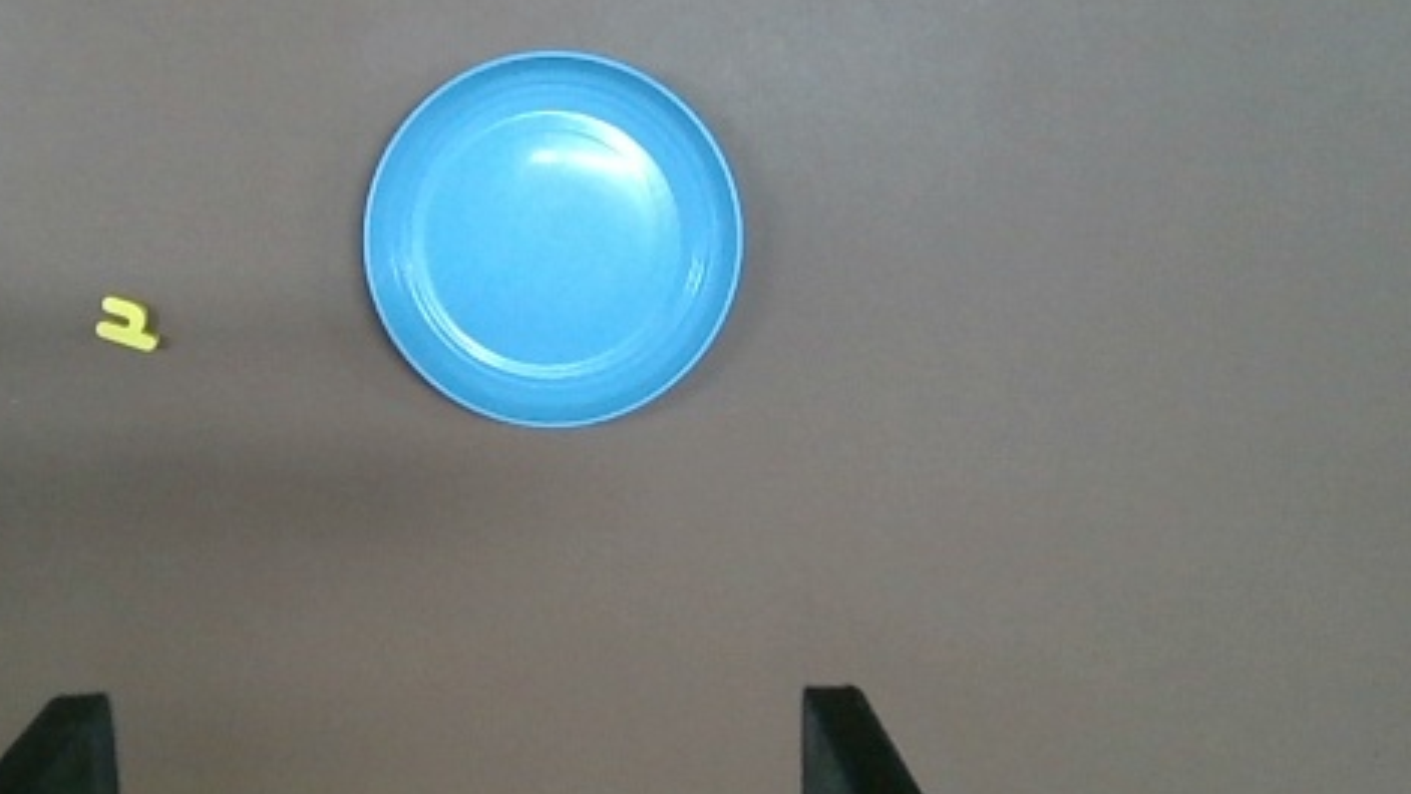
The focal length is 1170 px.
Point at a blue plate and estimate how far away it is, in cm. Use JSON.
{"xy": [555, 233], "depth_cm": 62.8}
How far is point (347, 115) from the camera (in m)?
0.63
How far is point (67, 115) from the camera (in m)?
0.63
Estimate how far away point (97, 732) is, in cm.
14.7
